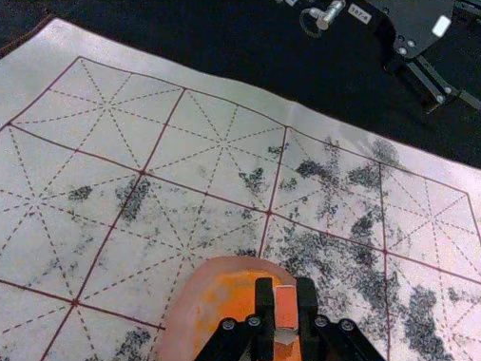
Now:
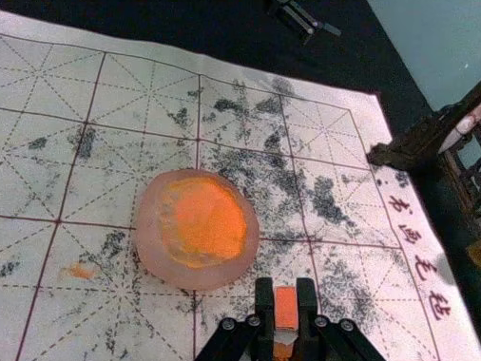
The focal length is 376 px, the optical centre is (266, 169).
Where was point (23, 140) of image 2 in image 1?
[65, 186]
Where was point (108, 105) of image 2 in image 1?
[173, 154]
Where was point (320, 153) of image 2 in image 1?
[423, 251]
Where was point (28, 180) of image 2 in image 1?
[55, 241]
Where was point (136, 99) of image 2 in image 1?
[206, 149]
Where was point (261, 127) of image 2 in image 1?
[351, 205]
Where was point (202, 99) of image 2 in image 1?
[283, 158]
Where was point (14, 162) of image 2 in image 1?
[47, 215]
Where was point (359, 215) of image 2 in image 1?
[469, 356]
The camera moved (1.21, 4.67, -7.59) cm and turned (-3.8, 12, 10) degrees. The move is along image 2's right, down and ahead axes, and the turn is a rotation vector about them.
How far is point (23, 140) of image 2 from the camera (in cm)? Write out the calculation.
Match in image 1: (65, 186)
Lens distortion: small
With the camera's turn undone = (65, 186) rotated by (3.8, -12, -10) degrees = (-44, 209)
Shift in y = 209 - 140 = 69 px
Pixels from centre = 209 - 169 = 40 px
Depth = (focal length * move down - pixels from centre * move ahead) / shift = (376 * 4.67 - 40 * (-7.59)) / 69 = (1755.92 - (-303.6)) / 69 = 2059.52 / 69 = 29.8 cm
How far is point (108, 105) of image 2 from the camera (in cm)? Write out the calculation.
Match in image 1: (173, 154)
Lens distortion: small
With the camera's turn undone = (173, 154) rotated by (3.8, -12, -10) degrees = (80, 152)
Shift in y = 152 - 105 = 47 px
Pixels from centre = 152 - 169 = -17 px
Depth = (focal length * move down - pixels from centre * move ahead) / shift = (376 * 4.67 - (-17) * (-7.59)) / 47 = (1755.92 - 129.03) / 47 = 1626.89 / 47 = 34.6 cm
